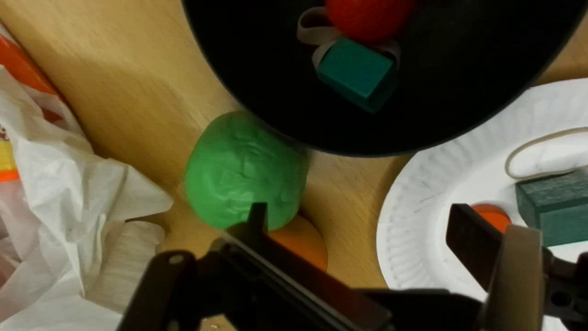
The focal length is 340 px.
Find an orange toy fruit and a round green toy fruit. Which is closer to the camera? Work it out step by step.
Orange toy fruit: at (299, 237), depth ~ 25.0 cm
Round green toy fruit: at (248, 168), depth ~ 18.7 cm
Depths: 18.7 < 25.0
Answer: round green toy fruit
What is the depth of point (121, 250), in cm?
24.7
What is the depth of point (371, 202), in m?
0.26
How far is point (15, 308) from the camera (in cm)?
28.3
